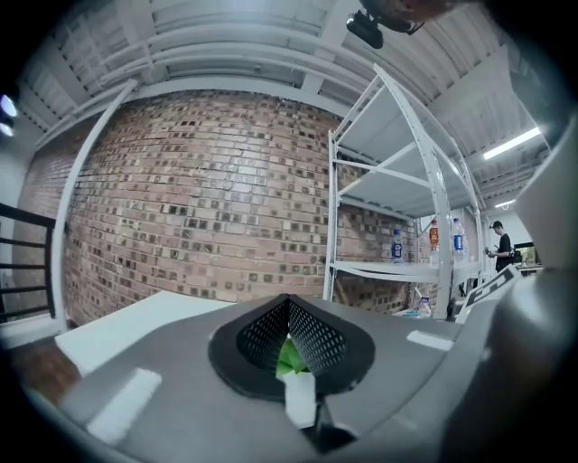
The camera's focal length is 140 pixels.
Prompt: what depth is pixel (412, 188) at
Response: 593 millimeters

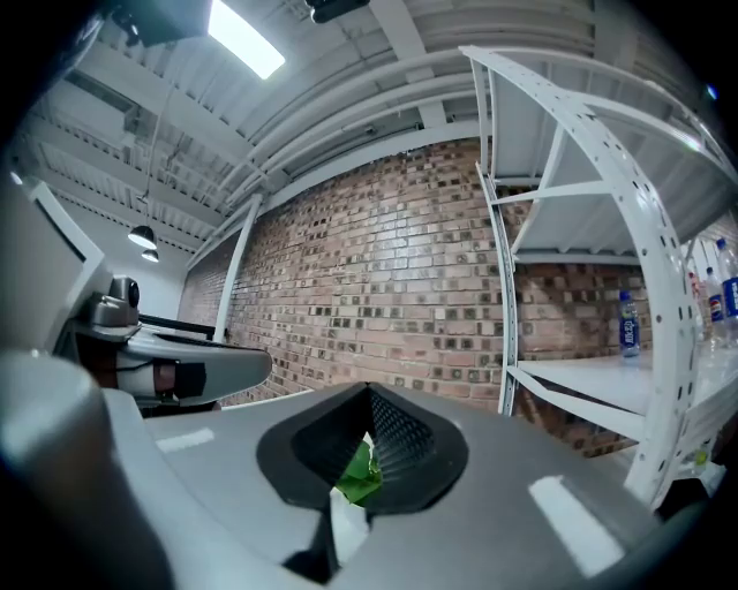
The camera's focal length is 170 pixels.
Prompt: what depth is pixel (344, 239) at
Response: 1061 millimeters

